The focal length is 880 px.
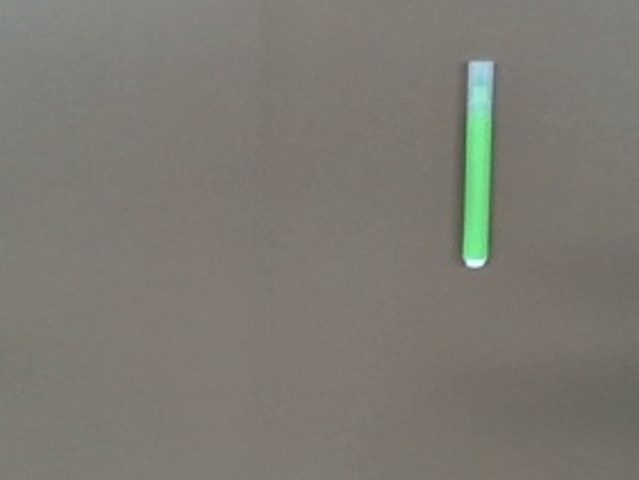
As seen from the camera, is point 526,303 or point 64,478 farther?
point 64,478

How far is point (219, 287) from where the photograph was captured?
59.7cm

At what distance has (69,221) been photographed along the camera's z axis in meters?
0.591

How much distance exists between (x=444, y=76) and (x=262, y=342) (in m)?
0.215

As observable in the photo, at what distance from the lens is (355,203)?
579 millimetres

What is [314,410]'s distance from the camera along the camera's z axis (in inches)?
24.15

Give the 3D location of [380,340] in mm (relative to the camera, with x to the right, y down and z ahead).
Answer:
(42, 68, 600)

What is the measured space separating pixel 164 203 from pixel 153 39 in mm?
106

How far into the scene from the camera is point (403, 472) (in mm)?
621

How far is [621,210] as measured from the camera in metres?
0.571

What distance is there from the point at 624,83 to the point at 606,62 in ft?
0.058

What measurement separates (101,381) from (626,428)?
1.200 ft

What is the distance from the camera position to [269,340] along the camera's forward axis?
23.76 inches

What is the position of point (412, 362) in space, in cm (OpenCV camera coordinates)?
(6.4, 8.4, 60.2)

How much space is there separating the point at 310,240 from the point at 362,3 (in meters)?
0.156

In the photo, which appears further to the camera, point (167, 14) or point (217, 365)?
point (217, 365)

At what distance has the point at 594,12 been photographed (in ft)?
1.783

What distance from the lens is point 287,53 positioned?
1.833 feet

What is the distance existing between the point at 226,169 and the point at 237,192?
0.055ft

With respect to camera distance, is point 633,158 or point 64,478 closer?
point 633,158

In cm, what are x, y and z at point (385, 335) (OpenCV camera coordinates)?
(4.5, 6.5, 59.8)
